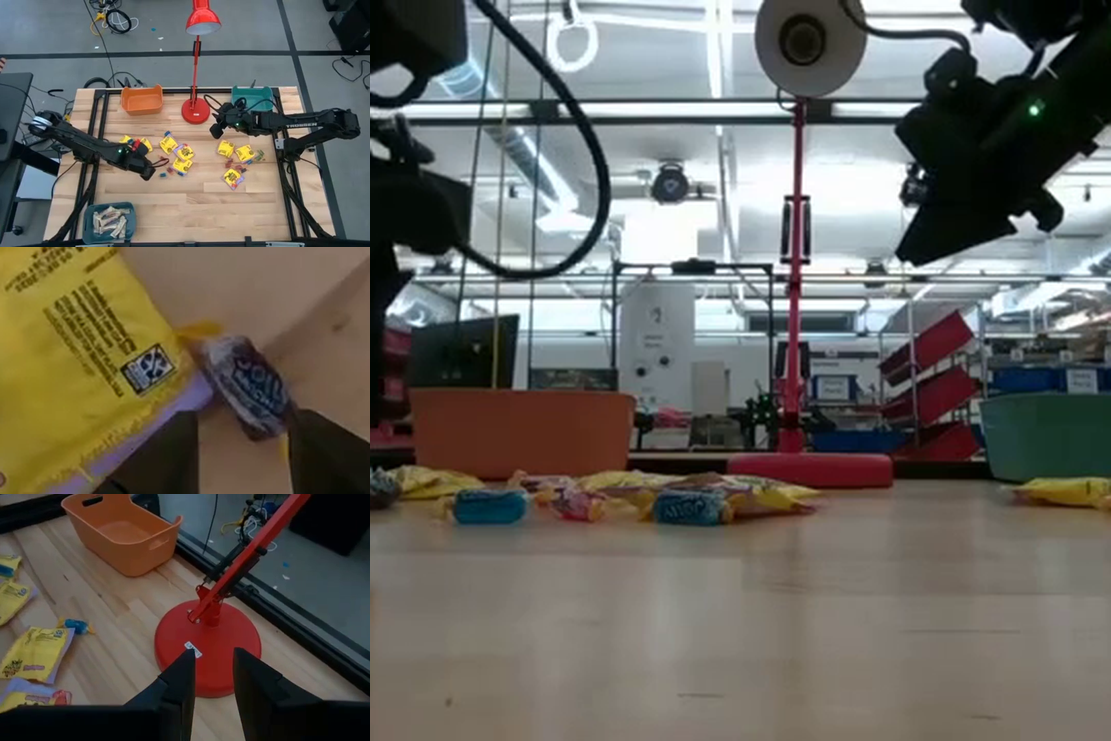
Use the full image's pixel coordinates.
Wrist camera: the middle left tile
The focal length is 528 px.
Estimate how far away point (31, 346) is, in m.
0.14
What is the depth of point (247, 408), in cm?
13.7
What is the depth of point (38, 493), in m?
0.14
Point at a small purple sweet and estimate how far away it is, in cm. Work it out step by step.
Pixel: (247, 382)
Edge pixels: (217, 339), (281, 431)
Size in pixels = √((281 − 217)² + (431 − 339)²) = 112 px
Physical size ≈ 3.0 cm
Distance = focal length × physical size ÷ size in pixels = 528 × 3.0 ÷ 112 = 14.1 cm
